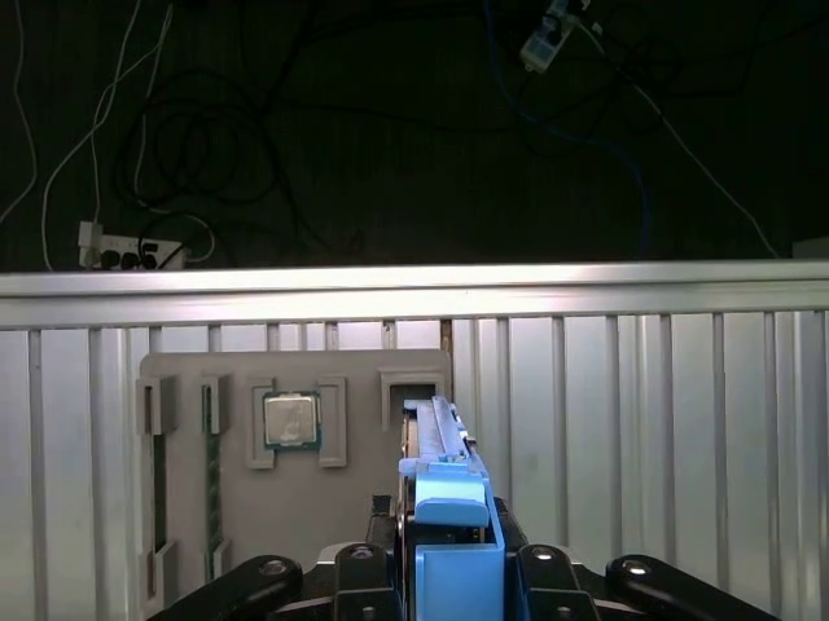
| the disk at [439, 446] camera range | 6.5 inches |
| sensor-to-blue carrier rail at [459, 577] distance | 4.5 inches |
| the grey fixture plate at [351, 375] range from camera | 13.5 inches |
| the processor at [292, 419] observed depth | 13.1 inches |
